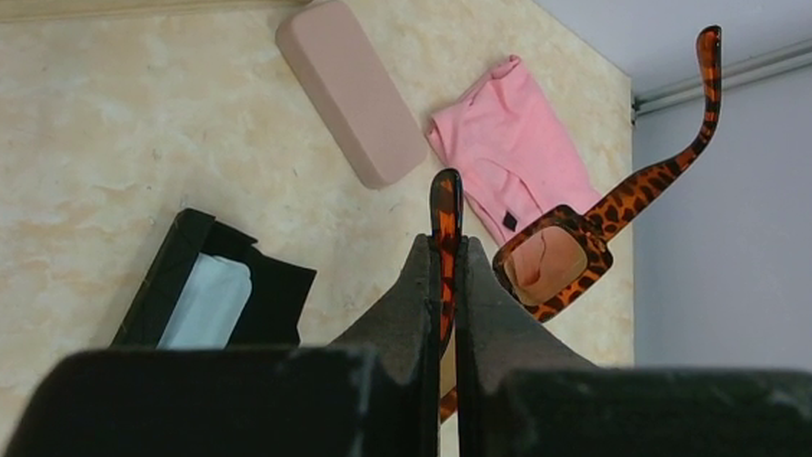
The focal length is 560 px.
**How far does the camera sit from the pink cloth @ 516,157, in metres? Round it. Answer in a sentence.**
The pink cloth @ 516,157 sits 0.63 metres from the camera.

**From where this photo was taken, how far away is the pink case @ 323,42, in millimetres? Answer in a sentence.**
The range from the camera to the pink case @ 323,42 is 469 millimetres.

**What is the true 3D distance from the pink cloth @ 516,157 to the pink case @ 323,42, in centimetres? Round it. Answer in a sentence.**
distance from the pink cloth @ 516,157 to the pink case @ 323,42 is roughly 26 centimetres

